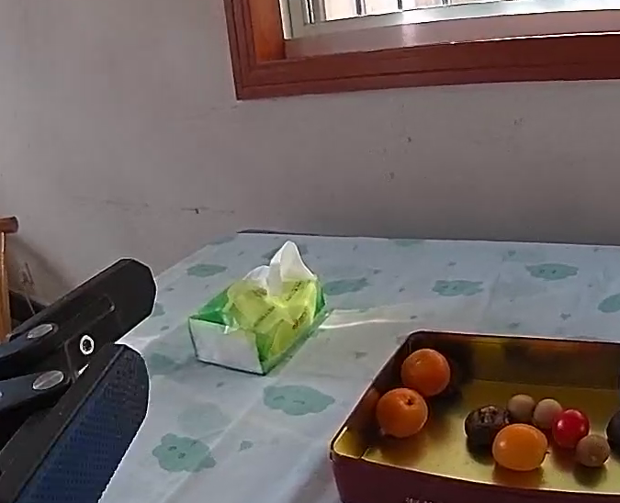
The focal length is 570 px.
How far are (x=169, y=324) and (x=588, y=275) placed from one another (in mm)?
527

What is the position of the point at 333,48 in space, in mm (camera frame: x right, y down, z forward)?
(39, -371, 990)

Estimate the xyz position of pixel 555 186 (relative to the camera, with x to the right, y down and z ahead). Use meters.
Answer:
(0.380, -0.096, 0.817)

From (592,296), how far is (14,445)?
62.9 centimetres

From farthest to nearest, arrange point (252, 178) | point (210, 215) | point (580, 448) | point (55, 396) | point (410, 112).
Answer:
point (210, 215)
point (252, 178)
point (410, 112)
point (580, 448)
point (55, 396)

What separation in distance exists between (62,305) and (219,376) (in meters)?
0.452

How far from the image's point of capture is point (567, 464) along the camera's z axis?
370 mm

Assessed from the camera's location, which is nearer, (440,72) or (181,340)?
(181,340)

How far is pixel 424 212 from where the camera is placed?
3.174ft

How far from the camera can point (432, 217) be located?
37.90 inches

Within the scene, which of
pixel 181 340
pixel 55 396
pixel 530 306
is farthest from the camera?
pixel 181 340

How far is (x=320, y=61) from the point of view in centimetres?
97.0

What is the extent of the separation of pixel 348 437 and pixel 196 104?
37.61 inches

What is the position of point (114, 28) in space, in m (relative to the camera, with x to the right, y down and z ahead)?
(-0.505, -0.537, 1.280)

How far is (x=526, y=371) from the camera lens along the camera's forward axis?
0.467 metres

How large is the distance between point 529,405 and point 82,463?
0.399 m

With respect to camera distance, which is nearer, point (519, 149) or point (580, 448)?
point (580, 448)

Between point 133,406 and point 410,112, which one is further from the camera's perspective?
point 410,112

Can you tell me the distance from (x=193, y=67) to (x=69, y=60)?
52.4cm

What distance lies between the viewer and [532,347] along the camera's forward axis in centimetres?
45.5

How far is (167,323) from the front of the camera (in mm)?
711

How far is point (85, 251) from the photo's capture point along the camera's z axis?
5.577 ft

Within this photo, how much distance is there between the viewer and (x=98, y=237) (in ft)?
5.326
